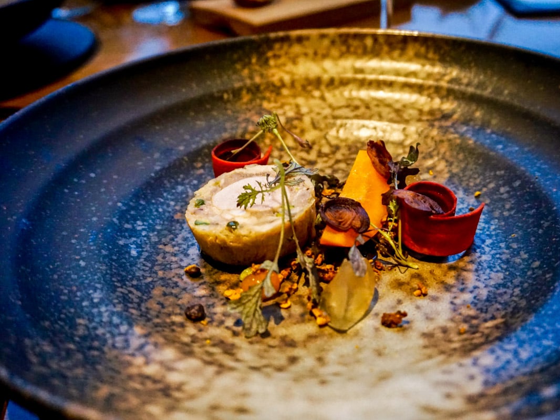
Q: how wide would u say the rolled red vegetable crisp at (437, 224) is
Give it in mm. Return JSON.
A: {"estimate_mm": 30}
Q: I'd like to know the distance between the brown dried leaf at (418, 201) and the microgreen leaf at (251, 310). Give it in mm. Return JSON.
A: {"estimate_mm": 75}
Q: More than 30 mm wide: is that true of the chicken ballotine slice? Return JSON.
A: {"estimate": true}
